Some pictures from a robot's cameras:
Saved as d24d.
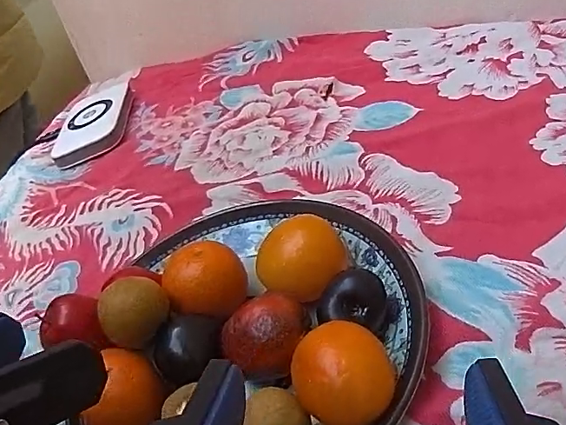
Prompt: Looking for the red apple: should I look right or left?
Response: left

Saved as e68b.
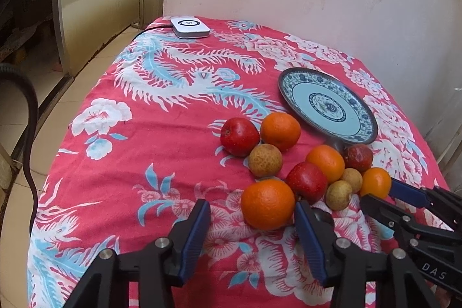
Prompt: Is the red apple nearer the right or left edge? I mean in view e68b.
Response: right

